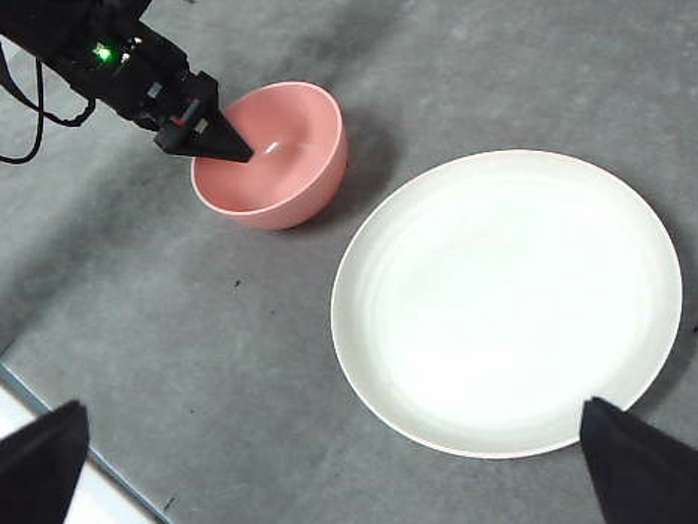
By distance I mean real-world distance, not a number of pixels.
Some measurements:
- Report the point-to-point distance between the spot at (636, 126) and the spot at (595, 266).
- 4.3 in
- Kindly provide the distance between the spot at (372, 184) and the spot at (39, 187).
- 13.8 in
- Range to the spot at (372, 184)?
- 19.8 in
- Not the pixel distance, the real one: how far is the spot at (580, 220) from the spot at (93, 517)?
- 14.5 in
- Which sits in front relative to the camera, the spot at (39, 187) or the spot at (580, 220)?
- the spot at (580, 220)
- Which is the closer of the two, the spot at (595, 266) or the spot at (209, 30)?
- the spot at (595, 266)
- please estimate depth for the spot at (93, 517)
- 17.5 in
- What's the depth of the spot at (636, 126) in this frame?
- 17.7 in
